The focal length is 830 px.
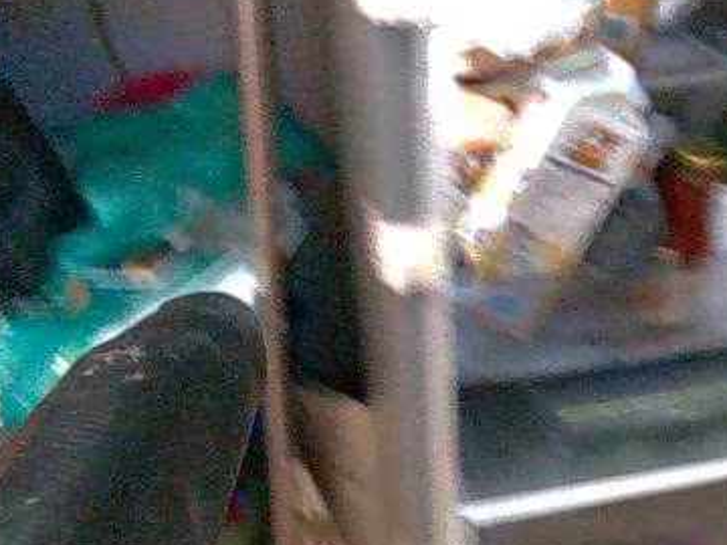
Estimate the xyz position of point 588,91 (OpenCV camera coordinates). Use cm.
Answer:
(15.6, -12.6, 56.4)

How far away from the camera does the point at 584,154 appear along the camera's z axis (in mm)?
580

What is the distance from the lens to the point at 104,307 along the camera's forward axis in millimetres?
649

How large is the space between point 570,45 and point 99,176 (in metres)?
0.385

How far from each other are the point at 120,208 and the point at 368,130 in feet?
0.969

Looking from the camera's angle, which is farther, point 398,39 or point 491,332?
point 491,332

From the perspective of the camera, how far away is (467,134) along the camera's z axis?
0.641m

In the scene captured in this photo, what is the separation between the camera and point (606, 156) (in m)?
0.581

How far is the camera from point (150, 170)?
703 millimetres

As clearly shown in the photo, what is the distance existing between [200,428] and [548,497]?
21.56 inches

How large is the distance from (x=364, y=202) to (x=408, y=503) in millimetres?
205

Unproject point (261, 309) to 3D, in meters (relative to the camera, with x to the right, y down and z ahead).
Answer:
(-0.080, 0.030, 0.668)

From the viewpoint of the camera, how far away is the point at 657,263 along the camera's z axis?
63.3 centimetres

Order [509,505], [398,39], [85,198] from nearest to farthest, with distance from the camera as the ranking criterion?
[398,39], [509,505], [85,198]

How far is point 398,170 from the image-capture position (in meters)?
0.422

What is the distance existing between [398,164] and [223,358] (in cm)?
33.9

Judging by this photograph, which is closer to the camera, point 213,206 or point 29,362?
point 29,362

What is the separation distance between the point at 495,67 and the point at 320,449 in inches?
18.67

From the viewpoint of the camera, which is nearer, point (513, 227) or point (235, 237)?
point (513, 227)

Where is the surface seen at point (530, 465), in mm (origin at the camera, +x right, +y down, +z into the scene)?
(126, 147, 615)

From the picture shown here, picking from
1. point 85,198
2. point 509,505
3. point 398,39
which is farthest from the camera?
point 85,198

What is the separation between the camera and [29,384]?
1.987ft

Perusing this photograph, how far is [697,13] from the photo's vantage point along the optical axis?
2.322 ft
